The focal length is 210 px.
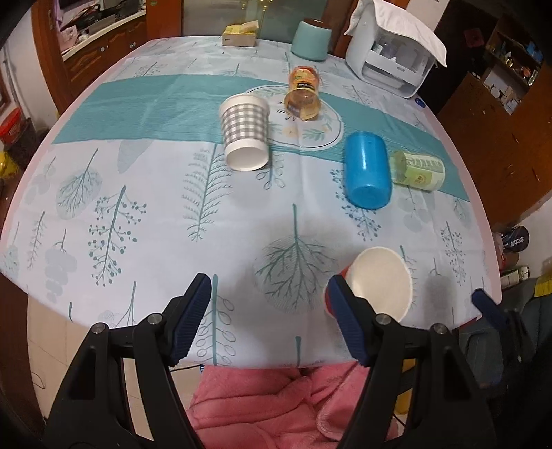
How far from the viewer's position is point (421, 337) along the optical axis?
0.202 feet

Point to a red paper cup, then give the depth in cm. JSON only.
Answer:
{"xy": [380, 280], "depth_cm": 17.6}

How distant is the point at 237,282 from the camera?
22.4 cm

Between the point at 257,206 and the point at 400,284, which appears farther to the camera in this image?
the point at 257,206

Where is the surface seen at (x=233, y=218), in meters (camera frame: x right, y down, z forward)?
(-0.045, 0.001, 0.257)

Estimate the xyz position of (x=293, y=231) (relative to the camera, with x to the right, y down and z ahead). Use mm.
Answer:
(28, 17, 263)

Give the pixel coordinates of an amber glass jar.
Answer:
[304, 93]

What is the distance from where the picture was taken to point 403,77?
0.49 meters

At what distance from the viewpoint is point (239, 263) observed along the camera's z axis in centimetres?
23.3

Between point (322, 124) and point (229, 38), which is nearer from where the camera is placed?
point (322, 124)

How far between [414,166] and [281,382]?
16.03 inches

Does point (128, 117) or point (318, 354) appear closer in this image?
point (318, 354)

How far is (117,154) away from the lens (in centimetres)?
26.8

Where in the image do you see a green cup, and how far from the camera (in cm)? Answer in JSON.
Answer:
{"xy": [419, 169], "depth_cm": 29.9}

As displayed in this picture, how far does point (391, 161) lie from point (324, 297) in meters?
0.29

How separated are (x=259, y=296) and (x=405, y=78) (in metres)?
0.78

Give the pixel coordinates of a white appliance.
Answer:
(397, 52)

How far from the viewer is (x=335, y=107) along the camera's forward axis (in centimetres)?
42.4

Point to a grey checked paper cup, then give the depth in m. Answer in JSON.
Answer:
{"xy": [245, 135], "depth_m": 0.245}

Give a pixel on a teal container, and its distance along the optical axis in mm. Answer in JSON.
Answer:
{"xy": [311, 40], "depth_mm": 486}

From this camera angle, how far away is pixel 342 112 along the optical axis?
419 mm

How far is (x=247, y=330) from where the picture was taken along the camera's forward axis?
0.662ft

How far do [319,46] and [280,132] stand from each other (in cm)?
45.7
